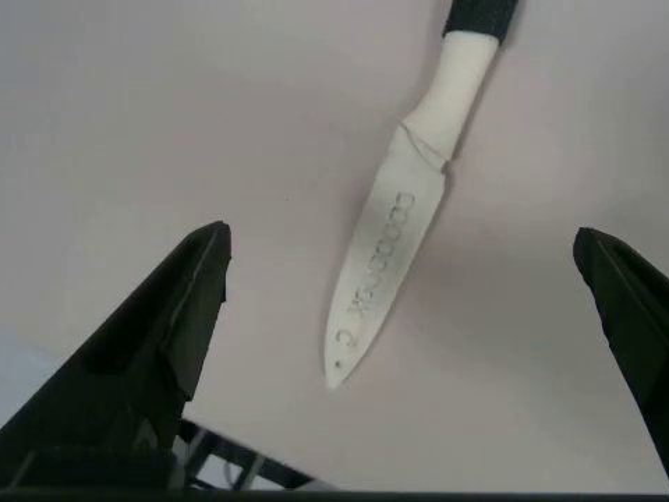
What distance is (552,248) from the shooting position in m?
0.19

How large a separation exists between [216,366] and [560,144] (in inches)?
7.21

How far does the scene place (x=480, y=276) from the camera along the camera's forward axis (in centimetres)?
19.5

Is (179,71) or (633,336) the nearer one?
(633,336)

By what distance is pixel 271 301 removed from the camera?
21.2 centimetres

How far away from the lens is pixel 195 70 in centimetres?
20.7

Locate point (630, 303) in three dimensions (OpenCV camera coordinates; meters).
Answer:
(0.064, 0.011, 0.094)

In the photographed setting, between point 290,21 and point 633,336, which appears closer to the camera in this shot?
point 633,336

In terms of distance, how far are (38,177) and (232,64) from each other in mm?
107

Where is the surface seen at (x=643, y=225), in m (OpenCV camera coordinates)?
(0.130, -0.011, 0.182)

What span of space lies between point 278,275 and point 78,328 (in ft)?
0.34

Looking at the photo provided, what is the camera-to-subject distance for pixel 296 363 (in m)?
0.21

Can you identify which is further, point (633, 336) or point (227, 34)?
point (227, 34)

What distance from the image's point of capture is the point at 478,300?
0.20 metres

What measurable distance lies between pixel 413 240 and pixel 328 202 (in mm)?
41

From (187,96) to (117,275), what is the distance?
8.9 centimetres

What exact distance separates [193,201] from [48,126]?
0.254 ft

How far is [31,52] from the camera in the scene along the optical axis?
22.0 centimetres

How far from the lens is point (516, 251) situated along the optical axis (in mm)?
192

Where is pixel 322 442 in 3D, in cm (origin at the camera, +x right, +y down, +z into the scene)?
(-0.5, 9.0, 21.5)

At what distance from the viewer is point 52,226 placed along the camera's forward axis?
0.23m
